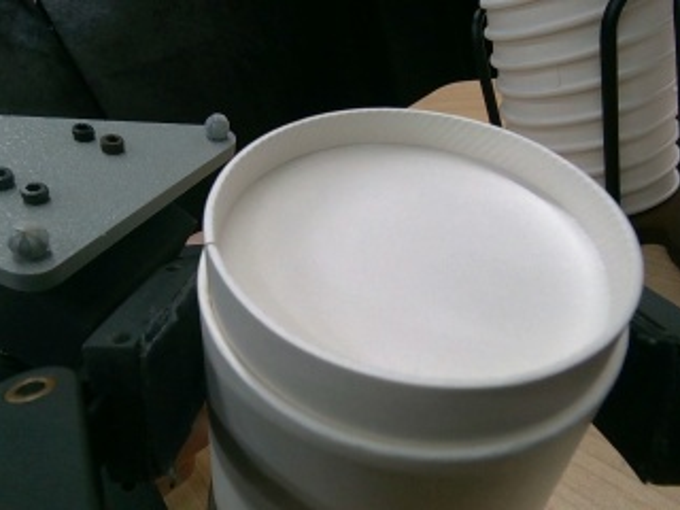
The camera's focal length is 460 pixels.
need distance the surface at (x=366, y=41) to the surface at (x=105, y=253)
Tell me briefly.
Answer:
The straight-line distance between the surface at (x=366, y=41) and the surface at (x=105, y=253) is 142.3 cm.
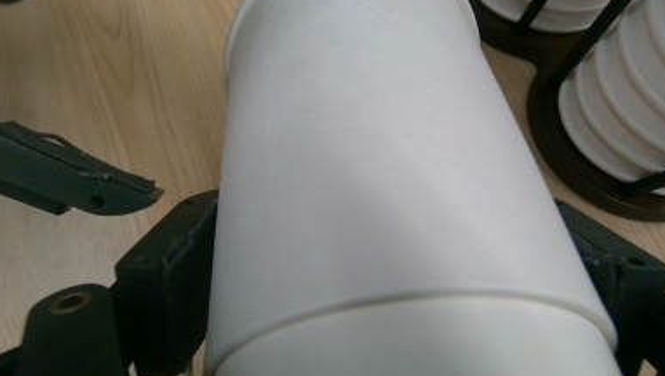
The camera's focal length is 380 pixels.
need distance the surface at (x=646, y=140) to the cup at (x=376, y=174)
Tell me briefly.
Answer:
The straight-line distance between the surface at (x=646, y=140) and the cup at (x=376, y=174) is 15.8 cm.
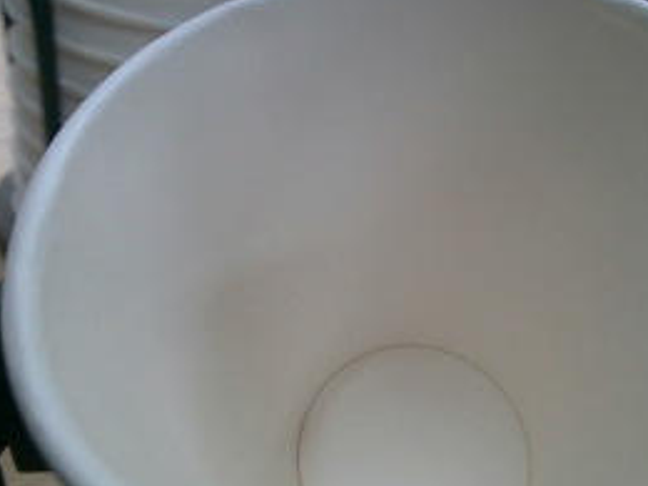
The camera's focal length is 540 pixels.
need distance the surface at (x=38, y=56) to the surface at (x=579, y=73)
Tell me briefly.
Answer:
The straight-line distance between the surface at (x=38, y=56) and the surface at (x=579, y=73) is 15.9 cm.
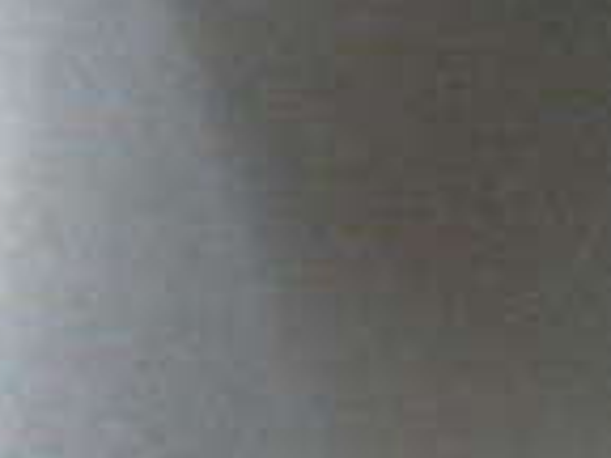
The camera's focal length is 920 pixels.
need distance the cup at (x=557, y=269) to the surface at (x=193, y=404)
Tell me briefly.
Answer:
The straight-line distance between the cup at (x=557, y=269) and the surface at (x=193, y=404) is 2.2 cm.
